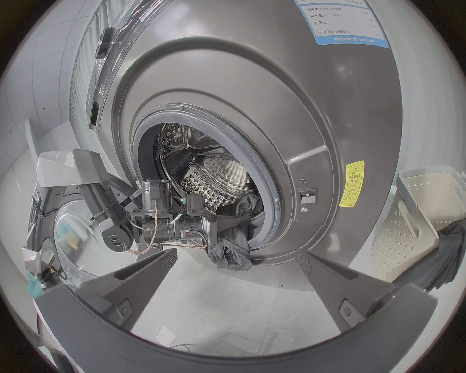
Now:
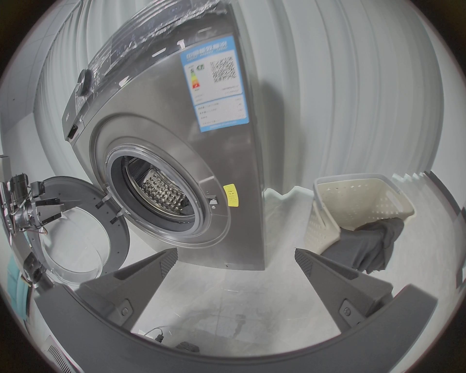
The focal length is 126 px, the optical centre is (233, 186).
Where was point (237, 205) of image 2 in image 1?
[353, 204]
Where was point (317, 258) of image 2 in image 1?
on the gripper
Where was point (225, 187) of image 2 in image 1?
[349, 168]
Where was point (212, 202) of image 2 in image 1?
[305, 200]
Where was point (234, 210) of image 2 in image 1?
[341, 214]
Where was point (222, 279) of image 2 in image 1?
[271, 299]
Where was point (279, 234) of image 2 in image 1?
hidden
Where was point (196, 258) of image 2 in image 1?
[243, 274]
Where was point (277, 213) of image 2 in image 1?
hidden
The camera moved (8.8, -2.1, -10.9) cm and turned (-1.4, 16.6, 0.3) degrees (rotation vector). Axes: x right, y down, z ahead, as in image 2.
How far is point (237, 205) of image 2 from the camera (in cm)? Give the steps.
Match in image 1: (353, 204)
Lens distortion: too large to triangulate
Estimated depth ~ 24.8 cm
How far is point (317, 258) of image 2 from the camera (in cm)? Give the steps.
Match in image 1: it moves with the camera, so can't triangulate
Estimated depth ~ 7.1 cm
